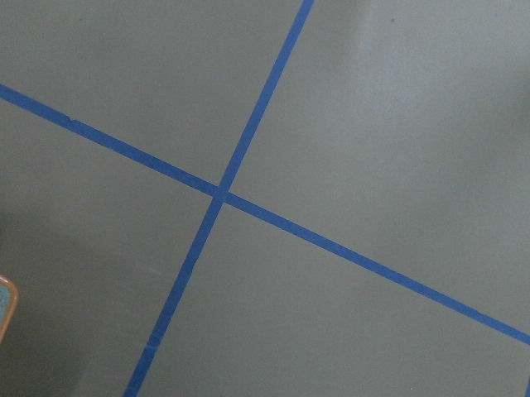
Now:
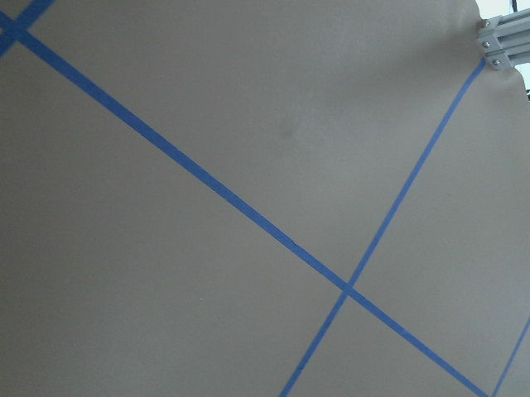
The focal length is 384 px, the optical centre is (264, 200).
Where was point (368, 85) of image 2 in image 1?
[505, 141]
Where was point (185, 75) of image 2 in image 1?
[351, 188]
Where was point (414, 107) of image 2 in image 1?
out of view
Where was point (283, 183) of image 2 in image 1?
[454, 257]
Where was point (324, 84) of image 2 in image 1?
[466, 155]
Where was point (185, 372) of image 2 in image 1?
out of view
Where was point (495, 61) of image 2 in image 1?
out of view
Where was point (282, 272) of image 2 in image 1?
[475, 344]
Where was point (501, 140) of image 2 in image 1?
out of view
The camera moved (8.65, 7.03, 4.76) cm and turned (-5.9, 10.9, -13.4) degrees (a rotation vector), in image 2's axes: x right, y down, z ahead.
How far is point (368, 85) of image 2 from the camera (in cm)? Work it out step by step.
In image 1: (505, 141)
Lens distortion: small
With the camera's turn undone = (505, 141) rotated by (5.9, -10.9, 13.4) degrees = (426, 153)
Parallax in y = 153 - 85 = 68 px
Pixels from centre = 153 - 200 = -47 px
Depth = (focal length * move down - pixels from centre * move ahead) / parallax = (384 * 7.03 - (-47) * 4.76) / 68 = (2699.52 - (-223.72)) / 68 = 2923.24 / 68 = 43.0 cm
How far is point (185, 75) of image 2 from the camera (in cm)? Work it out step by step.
In image 1: (351, 188)
Lens distortion: small
With the camera's turn undone = (351, 188) rotated by (5.9, -10.9, 13.4) degrees = (282, 161)
Parallax in x = 282 - 185 = 97 px
Pixels from centre = 282 - 264 = 18 px
Depth = (focal length * move right - pixels from centre * move ahead) / parallax = (384 * 8.65 - 18 * 4.76) / 97 = (3321.6 - 85.68) / 97 = 3235.92 / 97 = 33.4 cm
